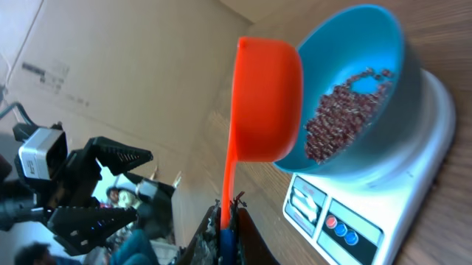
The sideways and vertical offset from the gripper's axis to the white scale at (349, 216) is 11.5 centimetres to the right and 10.5 centimetres down.
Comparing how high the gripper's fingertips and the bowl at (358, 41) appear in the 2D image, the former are lower.
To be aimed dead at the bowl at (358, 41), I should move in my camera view up.
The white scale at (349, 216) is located 19.1 centimetres from the end effector's fingertips.
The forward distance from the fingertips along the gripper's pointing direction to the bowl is 19.6 centimetres.
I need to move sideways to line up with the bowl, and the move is 12.9 centimetres to the right.
